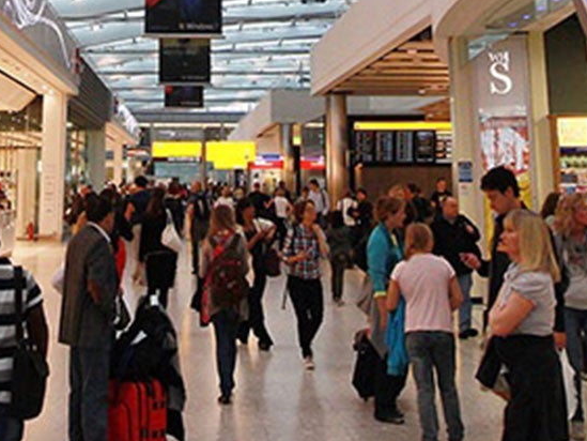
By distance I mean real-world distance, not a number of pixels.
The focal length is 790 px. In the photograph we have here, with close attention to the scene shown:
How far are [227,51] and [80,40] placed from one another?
6.95 meters

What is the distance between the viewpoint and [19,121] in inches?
880

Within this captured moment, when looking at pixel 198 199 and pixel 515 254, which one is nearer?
pixel 515 254

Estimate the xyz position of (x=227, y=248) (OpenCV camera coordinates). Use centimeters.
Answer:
(-55, 19, 621)

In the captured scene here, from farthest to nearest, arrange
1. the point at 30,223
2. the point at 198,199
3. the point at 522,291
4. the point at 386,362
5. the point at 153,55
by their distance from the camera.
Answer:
the point at 153,55, the point at 30,223, the point at 198,199, the point at 386,362, the point at 522,291

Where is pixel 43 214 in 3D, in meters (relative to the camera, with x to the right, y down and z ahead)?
(-6.75, -0.22, 20.58)

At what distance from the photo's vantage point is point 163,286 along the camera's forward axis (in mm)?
7840

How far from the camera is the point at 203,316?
21.7 feet

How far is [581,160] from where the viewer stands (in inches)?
415

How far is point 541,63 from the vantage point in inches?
419

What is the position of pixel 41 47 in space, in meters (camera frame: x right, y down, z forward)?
(-5.24, -3.57, 15.46)

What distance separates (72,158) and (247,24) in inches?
300

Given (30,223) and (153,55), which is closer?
(30,223)

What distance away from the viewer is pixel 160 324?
474cm

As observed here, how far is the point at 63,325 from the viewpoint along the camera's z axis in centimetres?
440

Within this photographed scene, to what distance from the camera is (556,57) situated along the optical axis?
10.9m

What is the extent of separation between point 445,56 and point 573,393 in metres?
5.96

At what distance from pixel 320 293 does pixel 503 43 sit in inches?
166

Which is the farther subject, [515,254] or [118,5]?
[118,5]

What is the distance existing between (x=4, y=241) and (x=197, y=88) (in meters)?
6.89

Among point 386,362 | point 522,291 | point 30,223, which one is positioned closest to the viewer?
point 522,291

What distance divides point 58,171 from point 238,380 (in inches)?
599

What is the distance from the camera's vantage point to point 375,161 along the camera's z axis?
19.5 meters
